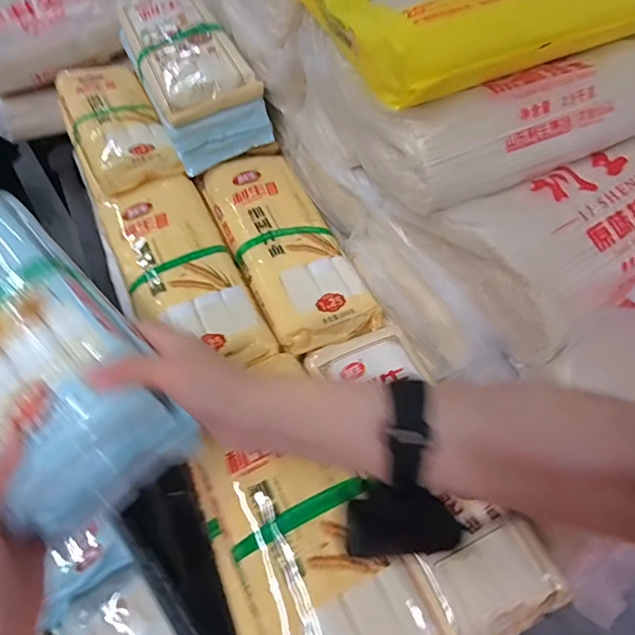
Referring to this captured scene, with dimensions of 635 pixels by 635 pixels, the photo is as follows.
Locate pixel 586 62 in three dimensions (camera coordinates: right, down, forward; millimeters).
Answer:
(214, -205, 391)

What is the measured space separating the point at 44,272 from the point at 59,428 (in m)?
0.116

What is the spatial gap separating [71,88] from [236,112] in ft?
0.953

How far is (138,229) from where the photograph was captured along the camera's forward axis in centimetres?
52.3

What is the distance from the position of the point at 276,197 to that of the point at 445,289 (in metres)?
0.228

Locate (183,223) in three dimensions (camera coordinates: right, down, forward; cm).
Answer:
(-14.9, -10.5, 52.6)

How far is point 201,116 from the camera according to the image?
0.515 meters

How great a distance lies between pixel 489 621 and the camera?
391mm

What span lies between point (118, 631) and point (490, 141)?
742 mm

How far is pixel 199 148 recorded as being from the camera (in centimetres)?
53.6

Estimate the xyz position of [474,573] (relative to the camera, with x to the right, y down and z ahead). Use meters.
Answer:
(0.118, 0.193, 0.403)

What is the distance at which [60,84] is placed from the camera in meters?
0.652

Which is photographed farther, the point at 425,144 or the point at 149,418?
the point at 425,144

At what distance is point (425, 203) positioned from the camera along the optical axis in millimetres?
395

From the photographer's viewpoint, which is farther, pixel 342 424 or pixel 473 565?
pixel 473 565

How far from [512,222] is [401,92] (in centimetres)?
12.9

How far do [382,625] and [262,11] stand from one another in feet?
1.823

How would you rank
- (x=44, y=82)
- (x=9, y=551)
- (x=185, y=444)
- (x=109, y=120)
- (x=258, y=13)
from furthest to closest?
(x=44, y=82) → (x=109, y=120) → (x=258, y=13) → (x=185, y=444) → (x=9, y=551)

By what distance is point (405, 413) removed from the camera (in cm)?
28.9

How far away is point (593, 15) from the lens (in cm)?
37.6

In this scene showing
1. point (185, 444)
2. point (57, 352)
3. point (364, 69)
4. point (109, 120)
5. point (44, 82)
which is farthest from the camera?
point (44, 82)

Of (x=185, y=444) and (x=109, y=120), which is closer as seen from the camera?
(x=185, y=444)

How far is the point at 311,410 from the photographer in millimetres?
287
